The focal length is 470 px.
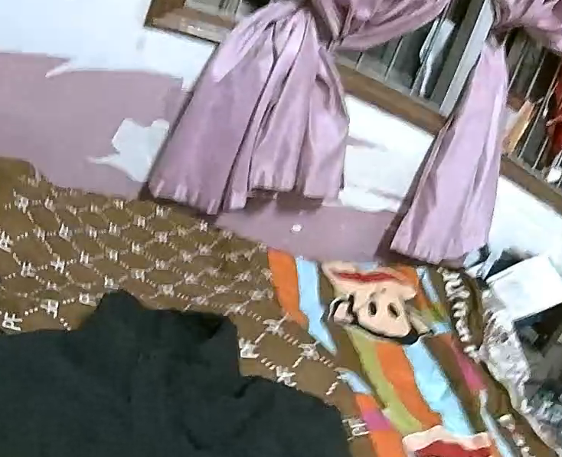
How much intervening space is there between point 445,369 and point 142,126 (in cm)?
95.9

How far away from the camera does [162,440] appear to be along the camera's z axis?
0.475 metres

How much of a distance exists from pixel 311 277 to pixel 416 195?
496mm

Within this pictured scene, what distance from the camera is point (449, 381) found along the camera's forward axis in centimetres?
104.5

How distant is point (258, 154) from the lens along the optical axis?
3.766 feet

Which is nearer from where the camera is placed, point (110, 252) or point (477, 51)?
point (110, 252)

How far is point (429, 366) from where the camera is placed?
1.082 metres

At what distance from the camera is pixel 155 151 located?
117.8 cm

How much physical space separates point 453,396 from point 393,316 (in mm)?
276

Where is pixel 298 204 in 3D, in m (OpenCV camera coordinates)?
(0.052, -0.070, 1.359)

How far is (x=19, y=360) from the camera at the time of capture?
0.456 metres

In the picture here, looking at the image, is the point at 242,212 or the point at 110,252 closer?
the point at 110,252

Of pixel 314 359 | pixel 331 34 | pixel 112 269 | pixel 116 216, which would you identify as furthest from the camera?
pixel 331 34

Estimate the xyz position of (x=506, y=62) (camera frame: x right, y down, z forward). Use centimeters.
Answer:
(75.0, -58.1, 137.4)

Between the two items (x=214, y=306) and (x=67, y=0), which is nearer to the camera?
(x=214, y=306)

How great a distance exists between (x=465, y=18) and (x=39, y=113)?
1.274 m

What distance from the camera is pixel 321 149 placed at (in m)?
1.233

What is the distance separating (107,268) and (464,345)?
94.9 centimetres

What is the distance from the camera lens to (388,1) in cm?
113.7

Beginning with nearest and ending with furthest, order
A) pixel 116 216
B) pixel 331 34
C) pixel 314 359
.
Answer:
1. pixel 314 359
2. pixel 116 216
3. pixel 331 34

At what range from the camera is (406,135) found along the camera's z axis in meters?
1.365

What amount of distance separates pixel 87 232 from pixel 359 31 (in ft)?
2.828

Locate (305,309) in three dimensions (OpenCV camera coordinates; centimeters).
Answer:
(5.8, 18.2, 106.1)
